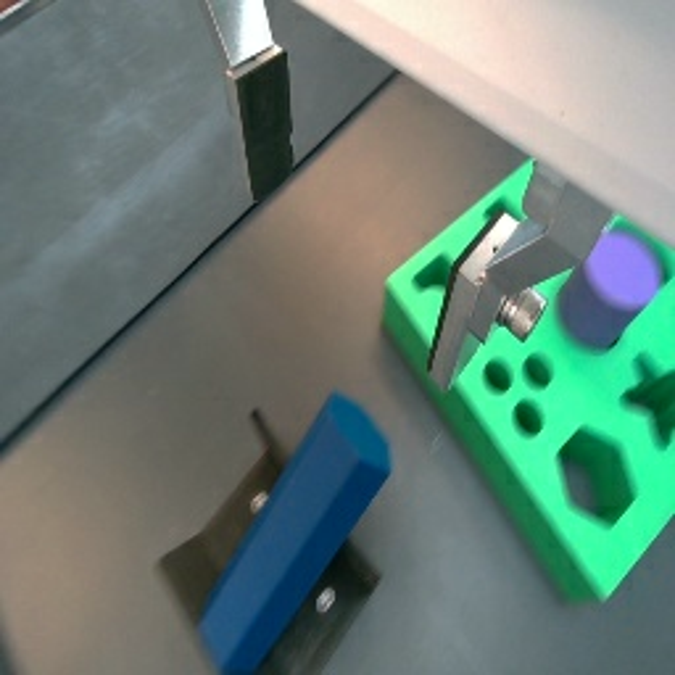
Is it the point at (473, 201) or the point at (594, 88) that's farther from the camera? The point at (473, 201).
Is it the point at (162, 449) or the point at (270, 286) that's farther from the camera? The point at (270, 286).
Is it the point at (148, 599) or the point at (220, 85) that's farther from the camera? The point at (220, 85).
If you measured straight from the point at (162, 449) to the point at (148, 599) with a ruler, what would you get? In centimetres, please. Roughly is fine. 9cm.
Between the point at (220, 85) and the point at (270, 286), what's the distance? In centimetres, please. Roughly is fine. 16cm.
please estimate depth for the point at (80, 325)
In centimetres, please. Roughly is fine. 38cm.
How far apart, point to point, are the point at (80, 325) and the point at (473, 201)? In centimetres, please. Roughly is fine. 40cm.
